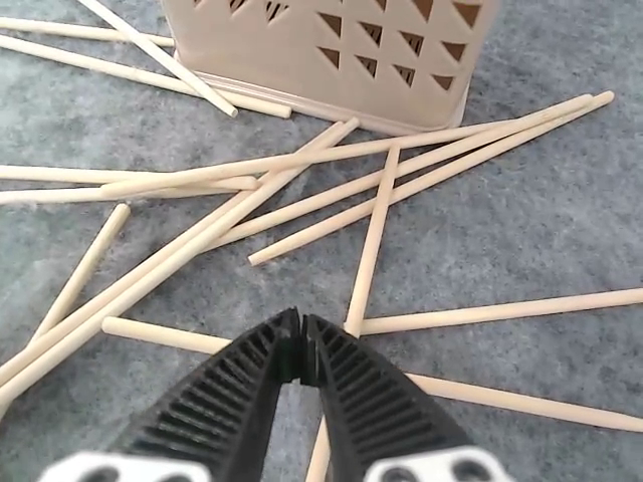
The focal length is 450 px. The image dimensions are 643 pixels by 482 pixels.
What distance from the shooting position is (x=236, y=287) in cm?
17.9

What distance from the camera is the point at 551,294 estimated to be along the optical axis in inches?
7.16

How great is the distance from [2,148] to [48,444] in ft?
0.427

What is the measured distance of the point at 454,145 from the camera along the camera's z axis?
0.209 m

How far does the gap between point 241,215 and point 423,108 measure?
0.093 metres

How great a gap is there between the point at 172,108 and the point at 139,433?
0.560 ft

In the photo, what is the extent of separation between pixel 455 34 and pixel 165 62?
0.139 metres

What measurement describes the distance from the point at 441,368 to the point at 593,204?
0.105 m

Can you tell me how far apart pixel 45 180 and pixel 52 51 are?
2.98 inches

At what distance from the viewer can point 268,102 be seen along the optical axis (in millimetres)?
217

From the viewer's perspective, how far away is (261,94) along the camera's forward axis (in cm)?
21.7

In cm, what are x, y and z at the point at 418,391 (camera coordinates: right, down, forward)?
(1.9, 3.2, 9.7)

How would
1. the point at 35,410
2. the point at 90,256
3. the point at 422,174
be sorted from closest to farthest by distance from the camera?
the point at 35,410, the point at 90,256, the point at 422,174

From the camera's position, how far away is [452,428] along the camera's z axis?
0.282 ft

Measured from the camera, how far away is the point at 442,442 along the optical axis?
8.3 cm

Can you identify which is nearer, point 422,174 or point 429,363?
point 429,363

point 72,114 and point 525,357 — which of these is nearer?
point 525,357

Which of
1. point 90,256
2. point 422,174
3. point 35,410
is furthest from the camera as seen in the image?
point 422,174

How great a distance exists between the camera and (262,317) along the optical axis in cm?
17.3

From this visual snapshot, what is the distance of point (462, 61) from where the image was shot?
0.175m

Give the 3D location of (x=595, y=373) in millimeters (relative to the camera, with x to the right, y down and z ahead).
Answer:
(98, 49, 169)

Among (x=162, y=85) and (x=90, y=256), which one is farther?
(x=162, y=85)

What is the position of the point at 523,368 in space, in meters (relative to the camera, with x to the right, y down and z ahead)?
(0.071, 0.047, 0.168)
